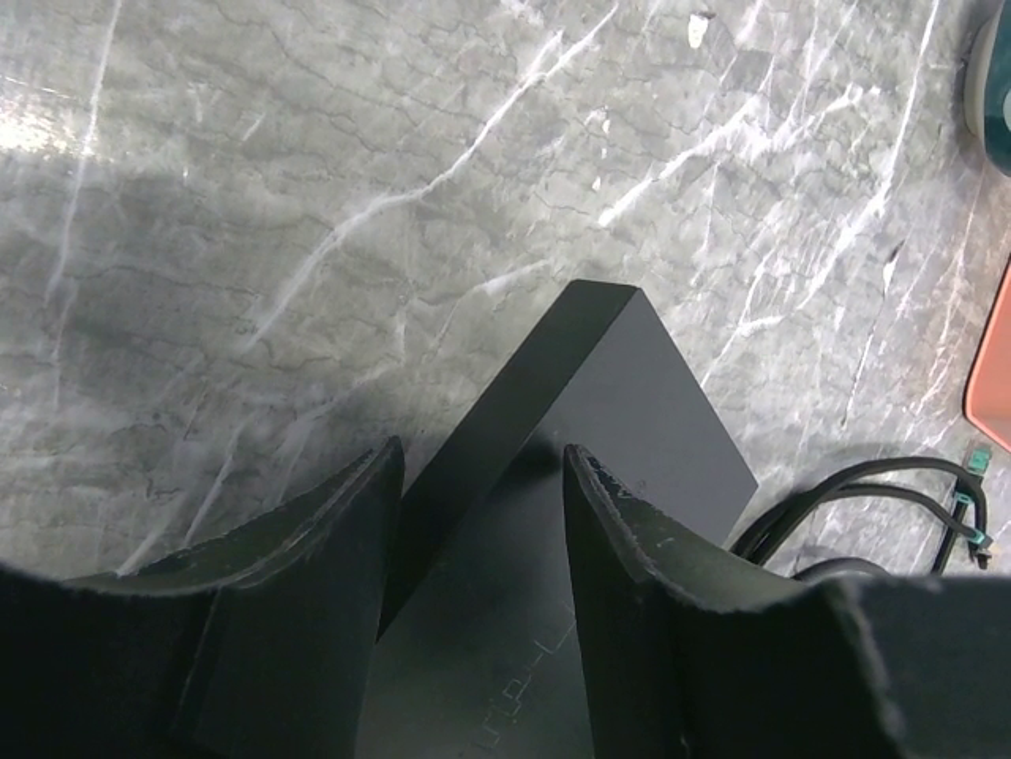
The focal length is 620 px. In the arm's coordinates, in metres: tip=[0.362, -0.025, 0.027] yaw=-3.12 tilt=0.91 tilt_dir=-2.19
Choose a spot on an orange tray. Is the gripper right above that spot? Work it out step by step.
Orange tray: pixel (988, 394)
Going straight down, the gripper lands at: (478, 457)
Offset right in the image ≈ 0.392 m
Offset up in the image ≈ -0.032 m, ignoring height (the point only appears above the landing spot because of the viewpoint)
Image right, in the arm's axes = (cos(yaw), sin(yaw)) = (cos(-3.12), sin(-3.12)) = (-1.000, -0.022)
Image up, in the arm's axes = (-sin(yaw), cos(yaw)) = (0.022, -1.000)
Move = offset right · image right + offset up · image up = 0.392 · (-1.000, -0.022) + (-0.032) · (0.022, -1.000) = (-0.393, 0.023) m
Goal = tip + move = (0.362, -0.025) + (-0.393, 0.023) = (-0.031, -0.002) m
Distance to move = √((-0.393)² + 0.023²) = 0.394 m
Lined up (within 0.02 m)? 0.394 ≥ 0.02, so no
